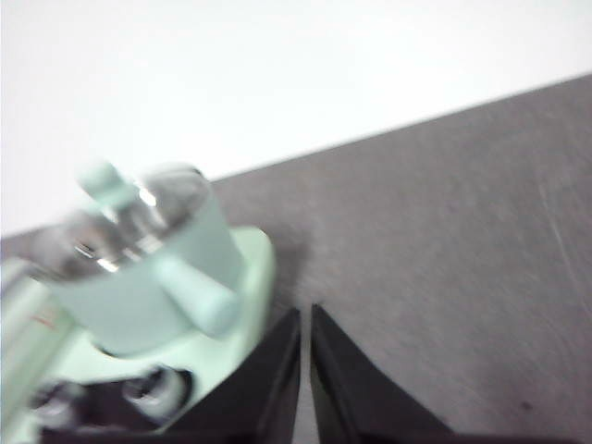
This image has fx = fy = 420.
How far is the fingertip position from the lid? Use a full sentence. The straight-line distance between the gripper tips and the lid is 27.9 cm.
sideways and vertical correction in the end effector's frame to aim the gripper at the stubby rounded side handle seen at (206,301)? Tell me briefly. Move the gripper 6.1 cm left and 6.8 cm down.
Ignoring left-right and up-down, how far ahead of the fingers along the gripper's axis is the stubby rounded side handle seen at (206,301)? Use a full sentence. The along-axis distance from the fingertips to the stubby rounded side handle seen at (206,301) works out to 12.0 cm.
